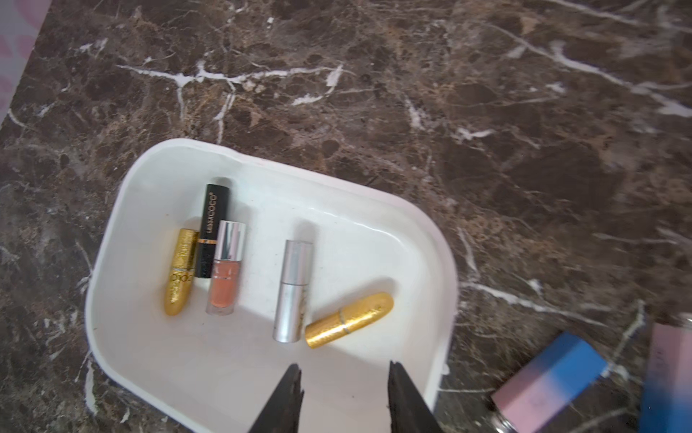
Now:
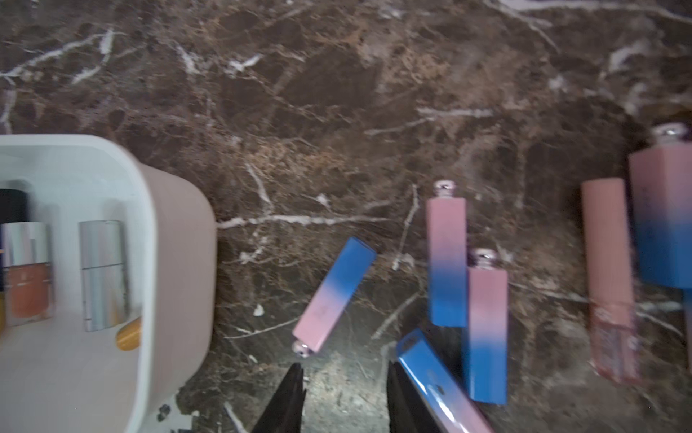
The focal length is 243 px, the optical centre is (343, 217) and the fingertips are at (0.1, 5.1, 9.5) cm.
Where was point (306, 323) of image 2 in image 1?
[519, 407]
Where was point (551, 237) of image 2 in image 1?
out of view
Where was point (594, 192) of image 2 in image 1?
out of view
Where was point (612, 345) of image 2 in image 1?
out of view
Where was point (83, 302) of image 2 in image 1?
[275, 311]
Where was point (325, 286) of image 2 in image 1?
[546, 379]
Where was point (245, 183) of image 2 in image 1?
[454, 245]
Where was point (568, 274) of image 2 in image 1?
out of view
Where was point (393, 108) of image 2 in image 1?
[630, 220]
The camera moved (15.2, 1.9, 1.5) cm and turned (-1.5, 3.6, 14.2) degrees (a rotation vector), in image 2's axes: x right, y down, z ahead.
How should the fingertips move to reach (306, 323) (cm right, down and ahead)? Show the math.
Match in image 1: (519, 407)
Lens distortion: small
Corrected for the turn = (519, 407) rotated by (1.5, -3.6, -14.2) degrees = (531, 345)
Disparity in x = 531 - 306 = 225 px
Pixels from centre = 531 - 343 = 188 px
Depth = (focal length * move right - pixels from centre * move ahead) / disparity = (243 * 15.2 - 188 * 1.5) / 225 = (3693.6 - 282) / 225 = 3411.6 / 225 = 15.2 cm
Right of the camera ≈ -2.3 cm
Down from the camera ≈ 6.2 cm
From the fingertips = (right, down, depth) - fingertips = (-2.3, 6.2, 15.2) - (0.1, 5.1, 9.5) = (-2.4, 1.1, 5.7) cm
Between the fingers? no
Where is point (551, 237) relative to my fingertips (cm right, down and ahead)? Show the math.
Match in image 1: out of view, so can't triangulate
Depth by eye ≈ 15.0 cm
Right of the camera = (x - centre x) * depth / focal length = (551 - 343) * 15.0 / 243 = 12.8 cm
Down from the camera = (y - centre y) * depth / focal length = (237 - 217) * 15.0 / 243 = 1.2 cm
From the fingertips = (right, down, depth) - fingertips = (12.8, 1.2, 15.0) - (0.1, 5.1, 9.5) = (12.7, -3.9, 5.5) cm
Between the fingers? no
